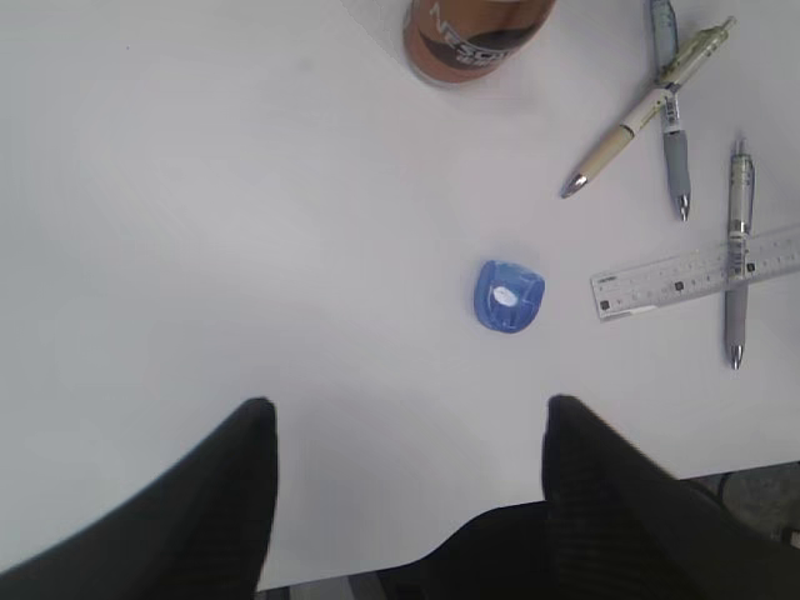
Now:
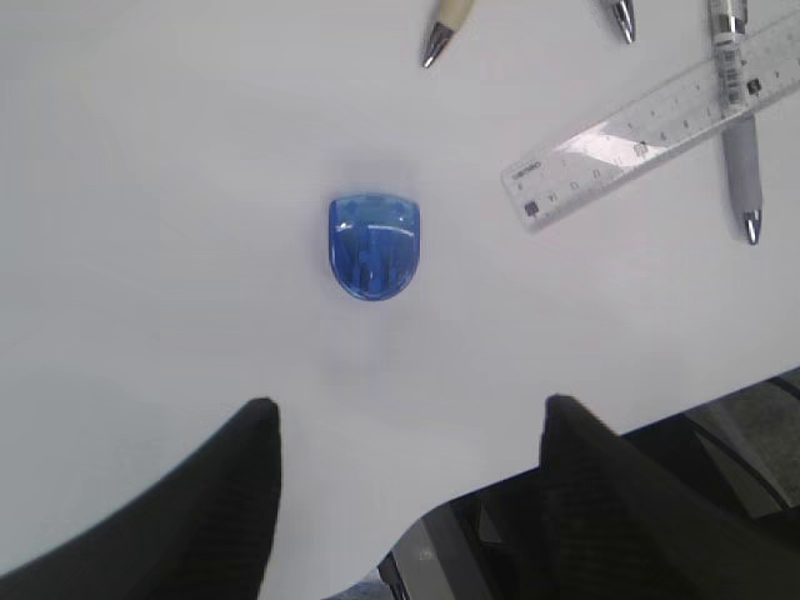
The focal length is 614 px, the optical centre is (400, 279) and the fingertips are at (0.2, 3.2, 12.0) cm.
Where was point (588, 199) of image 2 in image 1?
[641, 309]
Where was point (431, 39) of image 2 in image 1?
[571, 183]
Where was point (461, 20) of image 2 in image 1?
[593, 176]
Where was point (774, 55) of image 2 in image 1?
[764, 252]
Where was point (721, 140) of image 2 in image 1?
[724, 296]
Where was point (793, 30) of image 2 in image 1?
[778, 241]
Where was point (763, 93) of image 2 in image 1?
[755, 272]
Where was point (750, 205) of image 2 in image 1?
[737, 342]
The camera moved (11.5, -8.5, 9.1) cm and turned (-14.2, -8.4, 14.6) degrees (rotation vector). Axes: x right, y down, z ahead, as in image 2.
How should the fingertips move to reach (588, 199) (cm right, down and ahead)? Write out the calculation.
Same point in image 1: (641, 309)
Lens distortion: small
Without the rotation = (641, 309) rotated by (14.2, 8.4, -14.6) degrees = (741, 71)
Shift in x = 741 − 588 = 153 px
Pixels from centre = 741 − 400 = 341 px
Depth = (focal length × move right − pixels from centre × move ahead) / shift = (614 × 11.5 − 341 × 9.1) / 153 = (7061 − 3103.1) / 153 = 3957.9 / 153 = 25.9 cm
Right of the camera = (x − centre x) × depth / focal length = (588 − 400) × 25.9 / 614 = 7.9 cm
Down from the camera = (y − centre y) × depth / focal length = (199 − 279) × 25.9 / 614 = -3.4 cm
From the fingertips = (right, down, depth) − fingertips = (7.9, -3.4, 25.9) − (0.2, 3.2, 12.0) = (7.7, -6.6, 13.9) cm
If I closed now, would that point be between the fingertips? no
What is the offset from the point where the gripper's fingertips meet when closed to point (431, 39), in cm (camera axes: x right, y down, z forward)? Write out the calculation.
Same point in image 1: (571, 183)
Lens distortion: small
Without the rotation = (571, 183) rotated by (14.2, 8.4, -14.6) degrees = (636, -51)
Shift in x = 636 − 431 = 205 px
Pixels from centre = 636 − 400 = 236 px
Depth = (focal length × move right − pixels from centre × move ahead) / shift = (614 × 11.5 − 236 × 9.1) / 205 = (7061 − 2147.6) / 205 = 4913.4 / 205 = 24.0 cm
Right of the camera = (x − centre x) × depth / focal length = (431 − 400) × 24.0 / 614 = 1.2 cm
Down from the camera = (y − centre y) × depth / focal length = (39 − 279) × 24.0 / 614 = -9.4 cm
From the fingertips = (right, down, depth) − fingertips = (1.2, -9.4, 24.0) − (0.2, 3.2, 12.0) = (1.0, -12.6, 12.0) cm
If I closed now, would that point be between the fingertips? no
